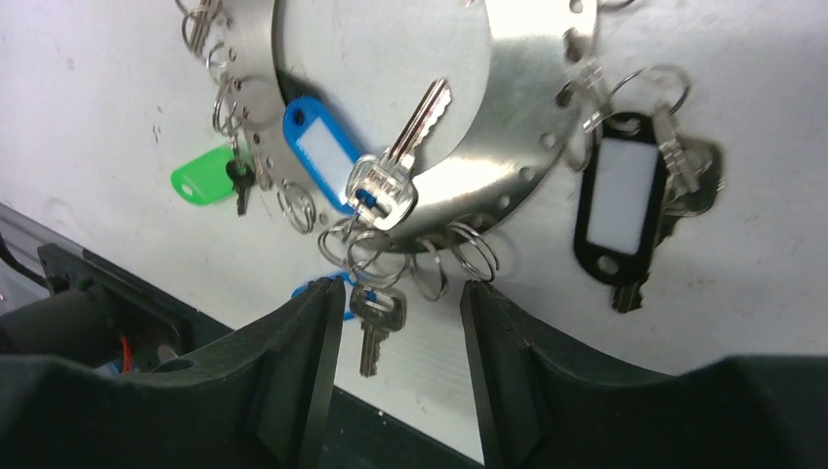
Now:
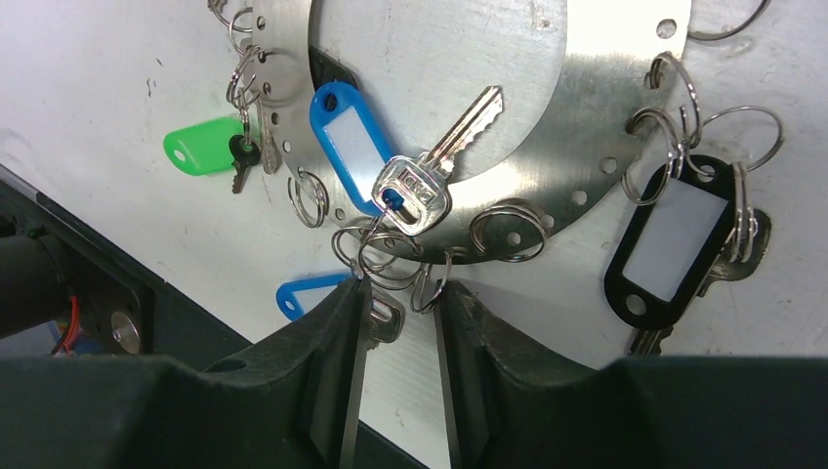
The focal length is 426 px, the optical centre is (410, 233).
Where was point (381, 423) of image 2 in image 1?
[404, 412]
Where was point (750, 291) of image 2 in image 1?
[715, 217]
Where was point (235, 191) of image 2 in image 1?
[240, 212]
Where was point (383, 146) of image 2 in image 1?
[350, 149]
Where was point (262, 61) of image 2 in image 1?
[238, 88]
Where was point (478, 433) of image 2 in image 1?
on the gripper
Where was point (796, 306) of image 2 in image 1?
[762, 222]
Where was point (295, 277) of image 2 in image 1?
[304, 284]
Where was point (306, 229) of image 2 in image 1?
[302, 236]
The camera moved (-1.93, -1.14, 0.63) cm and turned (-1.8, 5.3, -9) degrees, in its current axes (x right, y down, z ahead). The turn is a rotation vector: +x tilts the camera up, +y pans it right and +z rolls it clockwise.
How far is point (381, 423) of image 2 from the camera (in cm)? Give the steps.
In image 1: (404, 412)
Lens distortion: small
With the camera's turn undone = (404, 412) rotated by (1.8, -5.3, 9) degrees = (338, 392)
Parallax in x = 338 - 381 = -43 px
Pixels from centre = 338 - 410 = -72 px
Depth = (focal length * move right - pixels from centre * move ahead) / parallax = (426 * (-1.93) - (-72) * 0.63) / (-43) = (-822.18 - (-45.36)) / (-43) = -776.82 / (-43) = 18.1 cm
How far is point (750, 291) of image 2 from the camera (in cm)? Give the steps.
In image 1: (715, 217)
Lens distortion: small
With the camera's turn undone = (715, 217) rotated by (1.8, -5.3, 9) degrees = (659, 247)
Parallax in x = 659 - 750 = -91 px
Pixels from centre = 659 - 410 = 249 px
Depth = (focal length * move right - pixels from centre * move ahead) / parallax = (426 * (-1.93) - 249 * 0.63) / (-91) = (-822.18 - 156.87) / (-91) = -979.05 / (-91) = 10.8 cm
